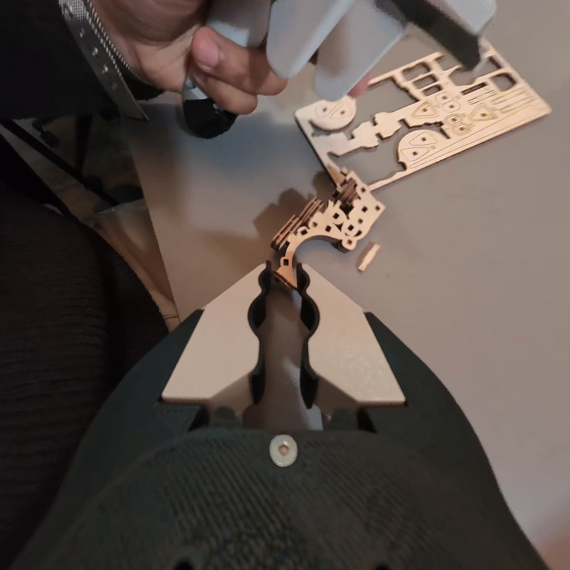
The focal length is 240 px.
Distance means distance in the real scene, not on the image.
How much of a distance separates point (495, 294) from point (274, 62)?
0.174 metres

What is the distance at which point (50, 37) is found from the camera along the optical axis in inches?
5.85

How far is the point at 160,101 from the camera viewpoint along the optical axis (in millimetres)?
208

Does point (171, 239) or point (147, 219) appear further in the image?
point (147, 219)

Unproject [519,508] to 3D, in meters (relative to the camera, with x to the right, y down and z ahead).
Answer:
(0.117, 0.112, 0.119)

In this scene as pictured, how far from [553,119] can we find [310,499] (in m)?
0.283

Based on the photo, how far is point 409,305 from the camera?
149mm

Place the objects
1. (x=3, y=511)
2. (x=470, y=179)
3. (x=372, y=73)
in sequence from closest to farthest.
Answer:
(x=3, y=511) < (x=470, y=179) < (x=372, y=73)

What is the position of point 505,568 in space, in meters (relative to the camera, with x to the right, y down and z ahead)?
(0.034, 0.043, 0.037)

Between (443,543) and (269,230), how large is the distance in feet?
0.518

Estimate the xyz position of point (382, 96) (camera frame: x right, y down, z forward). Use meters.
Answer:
(0.079, -0.152, 0.192)

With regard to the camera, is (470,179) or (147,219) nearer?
(470,179)

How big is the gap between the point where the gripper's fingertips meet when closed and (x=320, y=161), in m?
0.089

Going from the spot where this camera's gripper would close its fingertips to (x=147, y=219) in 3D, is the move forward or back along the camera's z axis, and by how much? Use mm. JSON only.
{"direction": "forward", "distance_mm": 121}

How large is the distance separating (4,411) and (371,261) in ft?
0.718

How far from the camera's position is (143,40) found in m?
0.135

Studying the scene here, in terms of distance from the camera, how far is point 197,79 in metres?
0.141

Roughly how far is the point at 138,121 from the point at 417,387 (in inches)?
10.64

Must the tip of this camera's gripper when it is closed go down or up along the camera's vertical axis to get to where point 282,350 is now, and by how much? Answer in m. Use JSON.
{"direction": "down", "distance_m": 0.055}

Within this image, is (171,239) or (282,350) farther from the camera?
(171,239)

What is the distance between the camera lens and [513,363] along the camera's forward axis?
0.448 feet

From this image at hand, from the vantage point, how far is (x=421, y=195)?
0.551 feet

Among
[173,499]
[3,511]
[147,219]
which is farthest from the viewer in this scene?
[147,219]

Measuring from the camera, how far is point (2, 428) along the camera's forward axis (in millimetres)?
119

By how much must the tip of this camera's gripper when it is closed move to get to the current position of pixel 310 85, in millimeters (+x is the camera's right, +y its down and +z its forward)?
(22, -153, 48)

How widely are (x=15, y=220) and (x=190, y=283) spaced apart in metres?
0.136

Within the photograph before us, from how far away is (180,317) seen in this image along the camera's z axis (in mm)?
157
